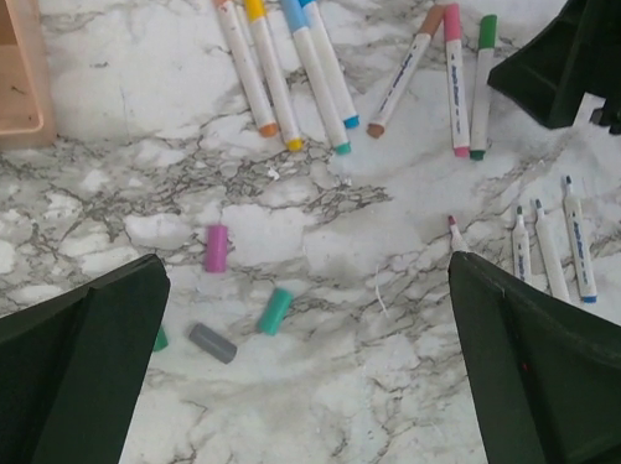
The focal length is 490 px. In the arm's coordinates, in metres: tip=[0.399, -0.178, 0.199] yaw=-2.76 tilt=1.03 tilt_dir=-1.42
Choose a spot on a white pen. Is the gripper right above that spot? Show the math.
White pen: pixel (580, 246)
Going straight down, the gripper lands at: (220, 261)
Gap right in the picture ≈ 0.306 m
Gap up in the picture ≈ 0.011 m
Picture right, in the arm's axes = (cos(yaw), sin(yaw)) = (cos(-2.76), sin(-2.76)) = (-0.928, -0.372)
Picture up, in the arm's axes = (-sin(yaw), cos(yaw)) = (0.372, -0.928)
Move = gap right * picture right + gap up * picture up = 0.306 * (-0.928, -0.372) + 0.011 * (0.372, -0.928) = (-0.280, -0.124) m
Goal = tip + move = (0.399, -0.178) + (-0.280, -0.124) = (0.119, -0.302) m
Length of the move = sqrt((-0.280)^2 + (-0.124)^2) = 0.306 m
Lined up (within 0.02 m)? 0.306 >= 0.02, so no
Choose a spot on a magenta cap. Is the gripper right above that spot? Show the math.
Magenta cap: pixel (217, 233)
Going straight down, the gripper lands at: (220, 261)
Gap right in the picture ≈ -0.002 m
Gap up in the picture ≈ 0.019 m
Picture right, in the arm's axes = (cos(yaw), sin(yaw)) = (cos(-2.76), sin(-2.76)) = (-0.928, -0.372)
Picture up, in the arm's axes = (-sin(yaw), cos(yaw)) = (0.372, -0.928)
Move = gap right * picture right + gap up * picture up = -0.002 * (-0.928, -0.372) + 0.019 * (0.372, -0.928) = (0.009, -0.017) m
Goal = tip + move = (0.399, -0.178) + (0.009, -0.017) = (0.408, -0.195) m
Length of the move = sqrt(0.009^2 + (-0.017)^2) = 0.019 m
Lined up (within 0.02 m)? 0.019 < 0.02, so yes
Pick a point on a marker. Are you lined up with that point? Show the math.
Marker: pixel (398, 82)
Going straight down, the gripper lands at: (220, 261)
Gap right in the picture ≈ 0.127 m
Gap up in the picture ≈ 0.133 m
Picture right, in the arm's axes = (cos(yaw), sin(yaw)) = (cos(-2.76), sin(-2.76)) = (-0.928, -0.372)
Picture up, in the arm's axes = (-sin(yaw), cos(yaw)) = (0.372, -0.928)
Move = gap right * picture right + gap up * picture up = 0.127 * (-0.928, -0.372) + 0.133 * (0.372, -0.928) = (-0.068, -0.171) m
Goal = tip + move = (0.399, -0.178) + (-0.068, -0.171) = (0.331, -0.349) m
Length of the move = sqrt((-0.068)^2 + (-0.171)^2) = 0.184 m
Lined up (within 0.02 m)? 0.184 >= 0.02, so no
